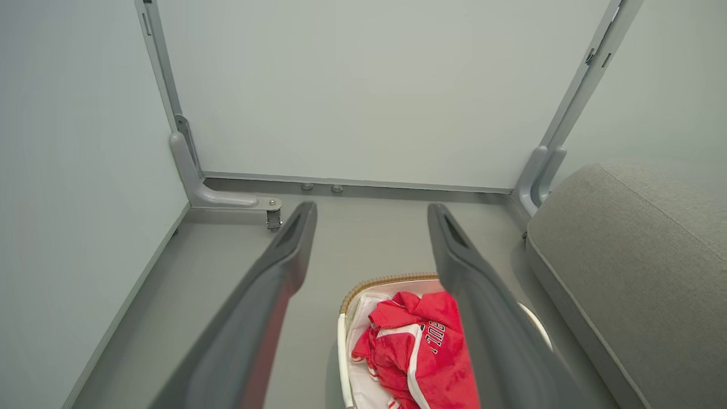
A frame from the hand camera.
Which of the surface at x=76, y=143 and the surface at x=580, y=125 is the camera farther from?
the surface at x=580, y=125
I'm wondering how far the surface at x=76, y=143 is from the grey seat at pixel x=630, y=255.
about 83.8 centimeters
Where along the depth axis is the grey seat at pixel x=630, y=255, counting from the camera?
about 43.7 centimeters
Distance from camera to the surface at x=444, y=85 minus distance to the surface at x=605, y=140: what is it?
about -12.5 centimeters
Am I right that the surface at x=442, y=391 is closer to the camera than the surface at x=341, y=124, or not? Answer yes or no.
yes
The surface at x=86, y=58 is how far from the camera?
about 34.9 centimeters
